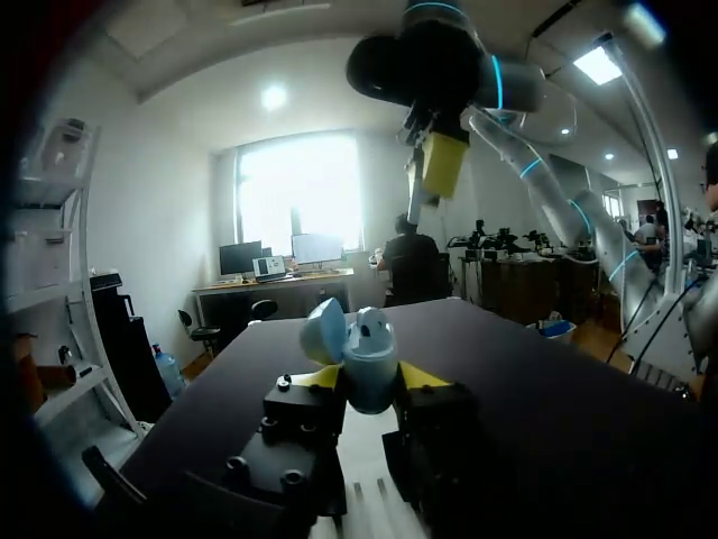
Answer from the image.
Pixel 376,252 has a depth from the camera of 9 ft.
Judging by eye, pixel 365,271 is 9 ft from the camera.
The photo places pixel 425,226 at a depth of 10 ft.
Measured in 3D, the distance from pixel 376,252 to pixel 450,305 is 6 ft.
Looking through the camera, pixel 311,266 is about 9 ft away.
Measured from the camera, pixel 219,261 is 9 ft away.
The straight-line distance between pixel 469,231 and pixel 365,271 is 5 ft.
